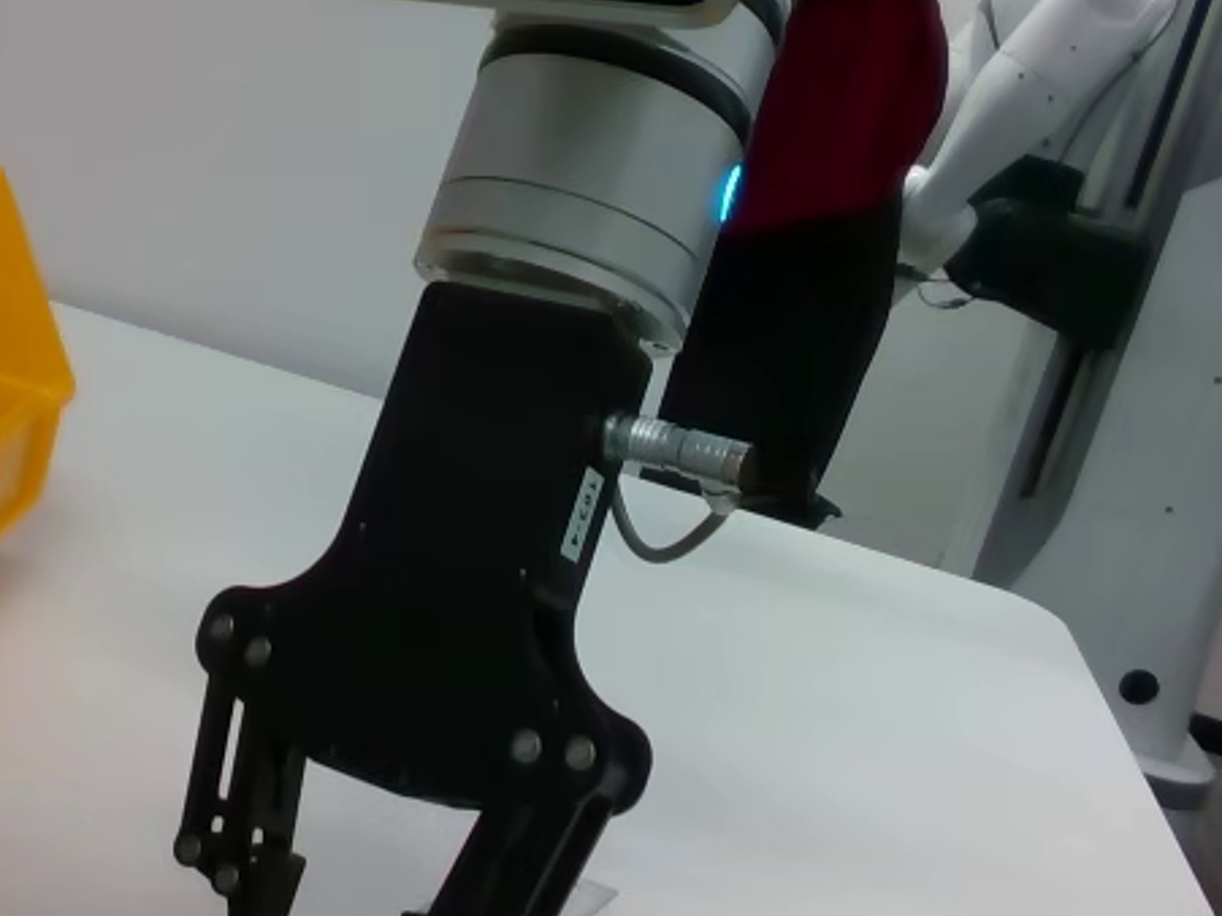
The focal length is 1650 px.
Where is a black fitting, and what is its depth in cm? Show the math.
Position in the image: (1104, 242)
Opposite edges: (972, 208), (1143, 291)
Size in the image = √((1143 − 972)² + (291 − 208)²) = 190 px
Real size ≈ 22.0 cm
Distance = focal length × real size / size in the image = 1650 × 22.0 / 190 = 191.1 cm
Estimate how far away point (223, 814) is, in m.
0.29
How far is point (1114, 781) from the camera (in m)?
0.57
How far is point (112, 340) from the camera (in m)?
0.79
